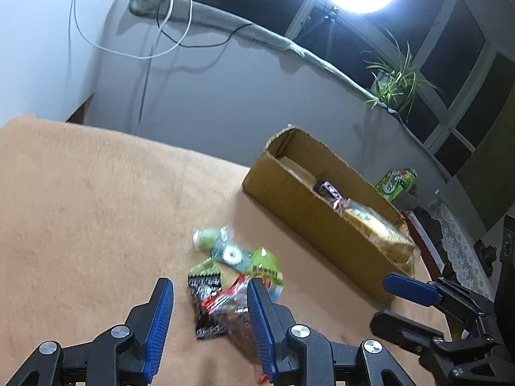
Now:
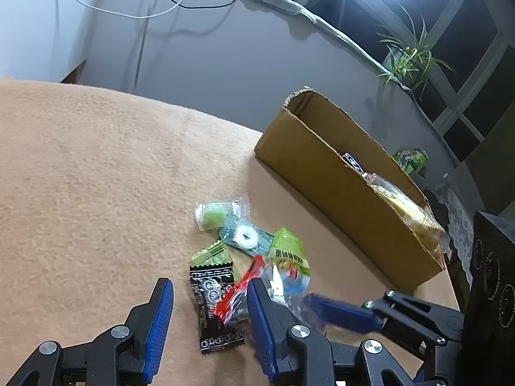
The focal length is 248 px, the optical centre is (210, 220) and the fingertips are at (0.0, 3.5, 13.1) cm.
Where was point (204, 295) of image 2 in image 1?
[198, 296]
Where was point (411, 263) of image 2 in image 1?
[378, 274]
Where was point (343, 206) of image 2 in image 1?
[316, 229]
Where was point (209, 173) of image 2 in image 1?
[204, 206]
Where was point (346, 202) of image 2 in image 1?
[318, 226]
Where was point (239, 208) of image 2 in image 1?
[226, 233]
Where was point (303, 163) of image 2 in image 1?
[281, 195]
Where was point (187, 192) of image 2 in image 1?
[187, 221]
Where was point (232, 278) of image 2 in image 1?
[220, 284]
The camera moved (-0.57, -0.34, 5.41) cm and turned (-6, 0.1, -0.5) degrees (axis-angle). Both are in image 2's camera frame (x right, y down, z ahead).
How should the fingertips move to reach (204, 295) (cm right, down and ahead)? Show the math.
Same point in image 1: (198, 296)
Lens distortion: small
With the camera's turn undone = (198, 296) rotated by (6, -0.1, 0.5) degrees = (197, 268)
Parallax in y = 268 - 295 = -27 px
Pixels from centre = 268 - 220 = 48 px
Depth = (focal length · move down - pixels from centre · move ahead) / parallax = (248 · (-0.34) - 48 · 5.41) / (-27) = (-84.32 - 259.68) / (-27) = -344 / (-27) = 12.7 cm
Right of the camera = (x - centre x) · depth / focal length = (204 - 210) · 12.7 / 248 = -0.3 cm
Down from the camera = (y - centre y) · depth / focal length = (295 - 220) · 12.7 / 248 = 3.8 cm
Offset = (right, down, depth) - fingertips = (-0.3, 3.8, 12.7) - (0.0, 3.5, 13.1) = (-0.3, 0.3, -0.4) cm
Between the fingers? yes
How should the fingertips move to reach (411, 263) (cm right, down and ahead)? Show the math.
Same point in image 1: (378, 274)
Lens distortion: too large to triangulate
Depth ≈ 19.4 cm
Right of the camera ≈ 21.1 cm
Down from the camera ≈ 4.4 cm
Offset = (right, down, depth) - fingertips = (21.1, 4.4, 19.4) - (0.0, 3.5, 13.1) = (21.1, 0.9, 6.3) cm
Between the fingers? no
